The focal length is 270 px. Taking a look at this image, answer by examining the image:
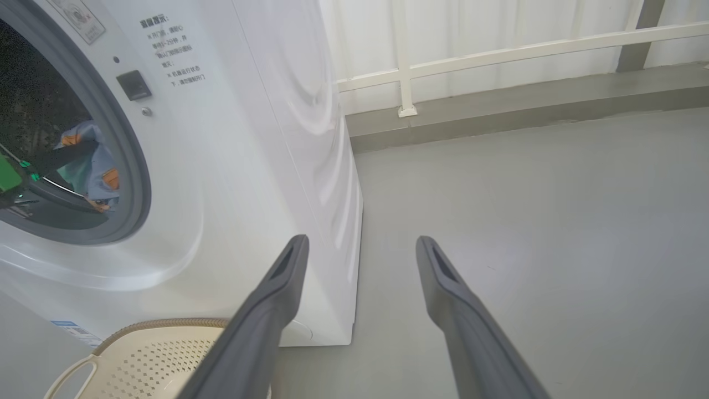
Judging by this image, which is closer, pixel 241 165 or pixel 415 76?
pixel 241 165

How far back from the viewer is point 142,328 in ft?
1.380

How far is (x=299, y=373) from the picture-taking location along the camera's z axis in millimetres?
437

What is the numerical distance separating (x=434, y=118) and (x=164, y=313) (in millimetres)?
897

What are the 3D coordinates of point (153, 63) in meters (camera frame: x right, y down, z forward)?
(-0.144, -0.097, 0.193)

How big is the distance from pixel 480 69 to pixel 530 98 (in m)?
0.197

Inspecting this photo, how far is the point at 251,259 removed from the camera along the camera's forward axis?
31.8cm

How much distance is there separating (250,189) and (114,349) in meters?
0.411

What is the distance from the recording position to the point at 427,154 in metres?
0.889

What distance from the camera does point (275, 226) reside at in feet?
0.928

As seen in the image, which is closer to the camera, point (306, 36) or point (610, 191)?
point (306, 36)

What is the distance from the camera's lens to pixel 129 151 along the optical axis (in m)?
0.259

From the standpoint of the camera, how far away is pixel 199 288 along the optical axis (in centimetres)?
36.6

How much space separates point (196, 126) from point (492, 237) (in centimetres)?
58.2

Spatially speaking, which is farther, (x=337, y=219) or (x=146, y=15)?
(x=337, y=219)

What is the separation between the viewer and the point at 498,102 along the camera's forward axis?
36.66 inches

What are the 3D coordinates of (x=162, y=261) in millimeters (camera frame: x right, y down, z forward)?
(-255, 86, 360)
